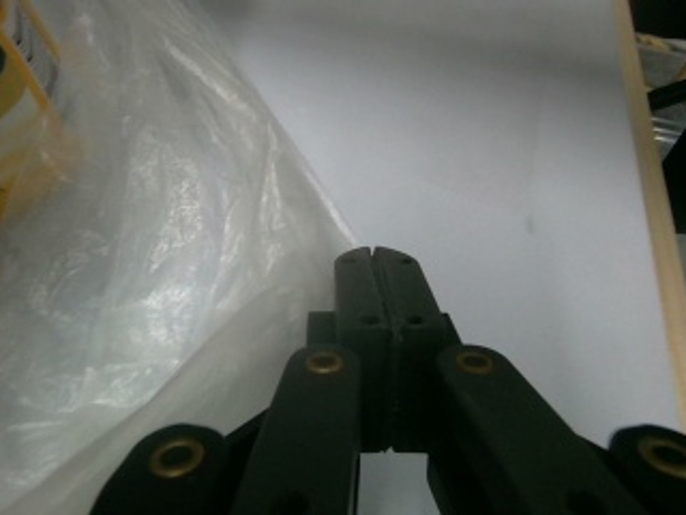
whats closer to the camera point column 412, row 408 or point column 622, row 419 point column 412, row 408
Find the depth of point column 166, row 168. 131 mm
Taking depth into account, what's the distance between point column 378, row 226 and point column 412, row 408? 62 mm
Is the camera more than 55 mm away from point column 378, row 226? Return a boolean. true
